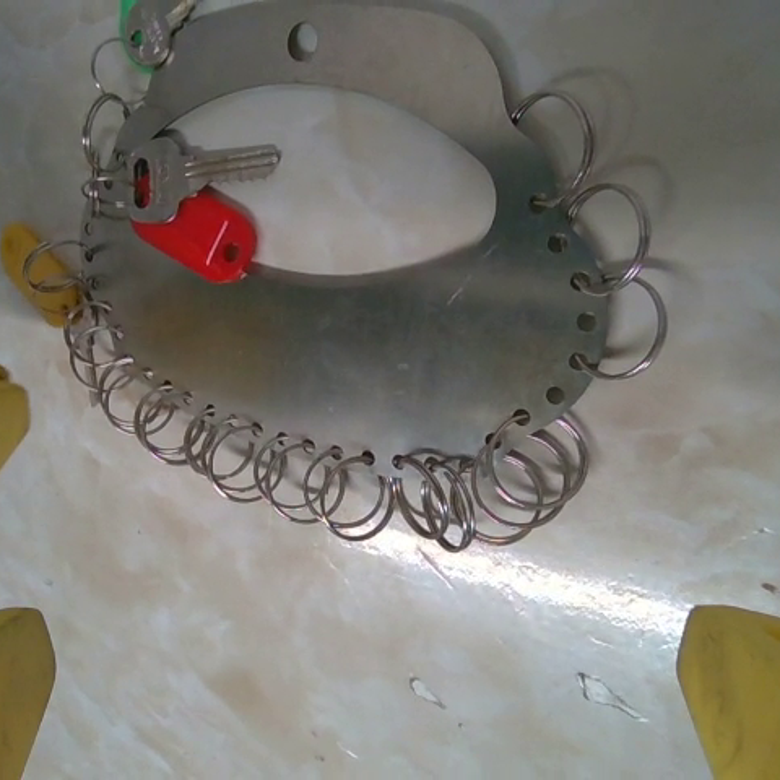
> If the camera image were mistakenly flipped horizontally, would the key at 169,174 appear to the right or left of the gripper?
right
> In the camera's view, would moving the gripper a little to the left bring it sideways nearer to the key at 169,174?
yes
